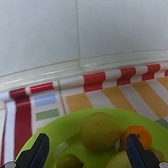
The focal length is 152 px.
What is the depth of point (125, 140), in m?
0.18
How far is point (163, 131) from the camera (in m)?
0.19
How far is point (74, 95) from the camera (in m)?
0.29
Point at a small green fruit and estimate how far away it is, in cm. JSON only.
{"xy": [68, 165], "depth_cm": 15.6}
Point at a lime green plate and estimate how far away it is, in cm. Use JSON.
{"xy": [166, 144], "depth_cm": 17.9}
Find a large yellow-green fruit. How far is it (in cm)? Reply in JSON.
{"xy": [100, 131], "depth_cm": 17.5}
